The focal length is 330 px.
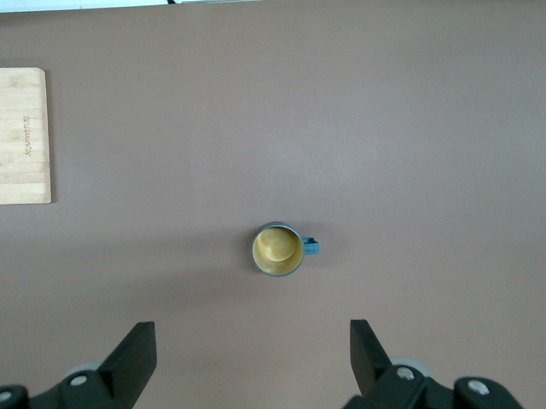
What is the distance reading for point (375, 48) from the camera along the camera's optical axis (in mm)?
594

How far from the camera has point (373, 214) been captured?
60.6cm

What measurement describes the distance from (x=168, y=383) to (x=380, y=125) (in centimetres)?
62.1

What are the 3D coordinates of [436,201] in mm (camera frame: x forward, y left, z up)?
(605, -297, 8)

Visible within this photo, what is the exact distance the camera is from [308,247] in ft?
1.77

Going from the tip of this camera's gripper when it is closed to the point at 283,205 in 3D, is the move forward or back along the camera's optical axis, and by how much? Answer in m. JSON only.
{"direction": "forward", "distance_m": 0.441}

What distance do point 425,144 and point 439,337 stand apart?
1.189ft

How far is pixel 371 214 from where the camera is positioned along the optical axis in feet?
1.99

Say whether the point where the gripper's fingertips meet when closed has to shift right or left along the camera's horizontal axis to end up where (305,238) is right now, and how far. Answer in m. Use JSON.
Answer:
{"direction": "right", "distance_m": 0.067}

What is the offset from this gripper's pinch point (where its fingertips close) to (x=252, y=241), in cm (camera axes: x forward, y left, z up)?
(44.3, 3.1, -0.6)

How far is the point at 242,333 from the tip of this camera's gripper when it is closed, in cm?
48.6

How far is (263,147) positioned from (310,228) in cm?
17.2

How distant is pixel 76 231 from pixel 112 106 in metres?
0.24

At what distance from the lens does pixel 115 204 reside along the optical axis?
0.60 meters

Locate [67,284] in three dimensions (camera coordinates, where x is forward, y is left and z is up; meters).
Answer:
(0.609, 0.386, -0.146)

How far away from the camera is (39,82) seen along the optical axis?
0.58m

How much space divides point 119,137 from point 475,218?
67.2cm

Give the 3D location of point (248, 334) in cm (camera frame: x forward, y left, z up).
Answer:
(61.4, 4.9, -24.0)

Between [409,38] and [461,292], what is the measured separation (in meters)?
0.48

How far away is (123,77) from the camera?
1.952ft

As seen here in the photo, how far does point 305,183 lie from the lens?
603 millimetres

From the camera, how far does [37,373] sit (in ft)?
2.02
